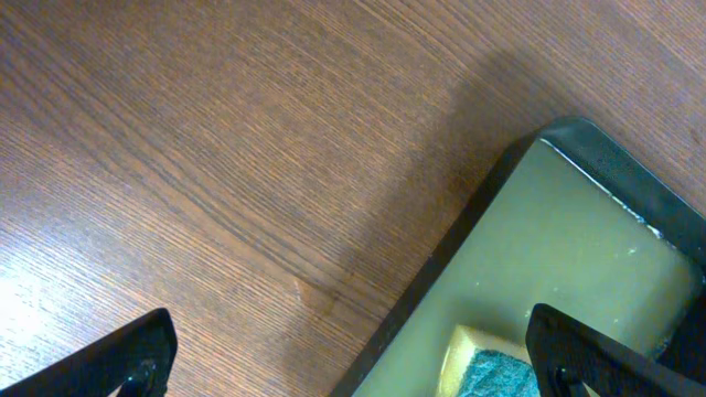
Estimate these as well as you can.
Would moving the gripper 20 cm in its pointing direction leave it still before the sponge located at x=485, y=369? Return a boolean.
false

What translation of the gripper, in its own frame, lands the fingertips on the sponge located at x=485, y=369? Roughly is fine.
right 3 in, down 4 in, forward 3 in

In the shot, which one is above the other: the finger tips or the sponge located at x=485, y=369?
the finger tips

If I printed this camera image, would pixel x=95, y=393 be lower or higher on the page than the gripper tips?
lower

